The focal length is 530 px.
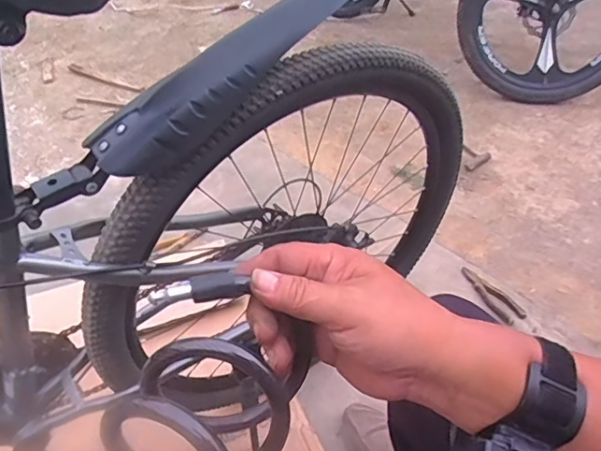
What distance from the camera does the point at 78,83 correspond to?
1814mm

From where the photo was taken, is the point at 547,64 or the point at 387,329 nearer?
the point at 387,329

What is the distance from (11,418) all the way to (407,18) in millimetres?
1927

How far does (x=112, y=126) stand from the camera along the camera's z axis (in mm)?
504

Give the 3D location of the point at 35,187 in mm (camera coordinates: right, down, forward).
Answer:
(-245, -35, 480)

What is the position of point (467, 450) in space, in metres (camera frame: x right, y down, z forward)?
(0.094, 0.127, 0.299)

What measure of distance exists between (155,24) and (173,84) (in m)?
1.850

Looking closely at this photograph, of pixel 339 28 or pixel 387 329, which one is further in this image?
pixel 339 28

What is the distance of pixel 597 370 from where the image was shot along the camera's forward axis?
320mm

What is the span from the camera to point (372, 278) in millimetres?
306

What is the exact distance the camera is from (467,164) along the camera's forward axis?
4.680ft

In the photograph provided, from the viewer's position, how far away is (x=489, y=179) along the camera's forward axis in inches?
55.13

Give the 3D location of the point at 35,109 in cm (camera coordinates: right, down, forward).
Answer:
(-87.8, -38.3, 172.8)

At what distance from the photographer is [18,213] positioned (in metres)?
0.476

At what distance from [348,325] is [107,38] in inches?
83.08

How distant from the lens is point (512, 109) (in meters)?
1.582

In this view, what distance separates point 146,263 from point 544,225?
40.49 inches

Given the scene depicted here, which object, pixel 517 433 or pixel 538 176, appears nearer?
pixel 517 433

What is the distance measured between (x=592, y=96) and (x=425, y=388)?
156.8cm

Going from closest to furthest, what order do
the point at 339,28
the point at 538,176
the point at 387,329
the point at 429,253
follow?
the point at 387,329, the point at 429,253, the point at 538,176, the point at 339,28

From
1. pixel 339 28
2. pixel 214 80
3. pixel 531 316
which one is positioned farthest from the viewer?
pixel 339 28

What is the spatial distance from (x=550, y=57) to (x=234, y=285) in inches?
62.03

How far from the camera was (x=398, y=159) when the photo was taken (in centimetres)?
144.6
